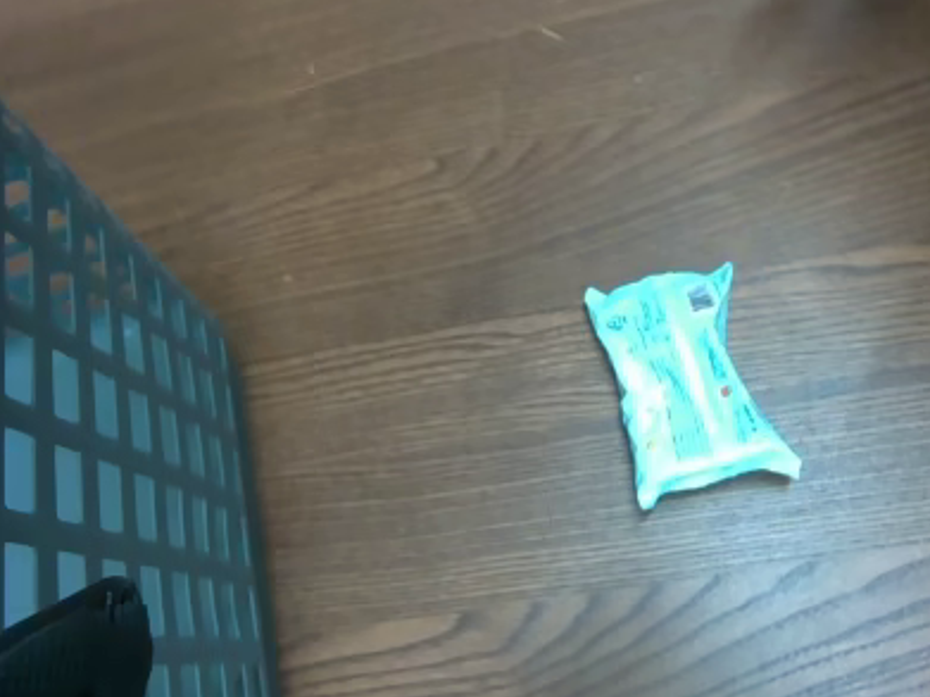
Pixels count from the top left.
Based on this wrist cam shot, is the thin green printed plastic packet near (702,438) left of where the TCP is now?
No
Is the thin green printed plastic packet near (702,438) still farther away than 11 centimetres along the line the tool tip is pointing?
Yes
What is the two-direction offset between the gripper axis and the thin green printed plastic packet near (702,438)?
8.0 centimetres to the right, 14.1 centimetres down
